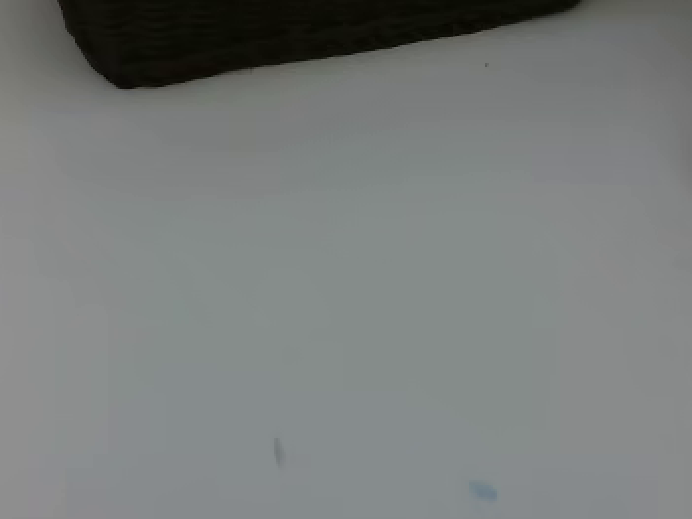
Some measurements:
I'm trying to figure out if the point at x=373, y=174 or the point at x=413, y=504 is closer to the camera. Which?
Of the two, the point at x=373, y=174 and the point at x=413, y=504, the one nearest the camera is the point at x=413, y=504.
camera-to-point at x=655, y=68 minus camera-to-point at x=511, y=381? (Unit: metres)
How much farther the point at x=655, y=68 is than the point at x=511, y=381 from the camera: 0.109 m.
How far into the scene is the point at x=326, y=474, counting from the camera? (Unit: metres)
The scene depth at the point at x=326, y=474 is 0.416 m.
How far off is the point at x=326, y=474 from the point at x=655, y=68? (Unit: metres)
Measured in 3D, the distance from the point at x=655, y=68 to the point at x=326, y=474 is 0.257 m.
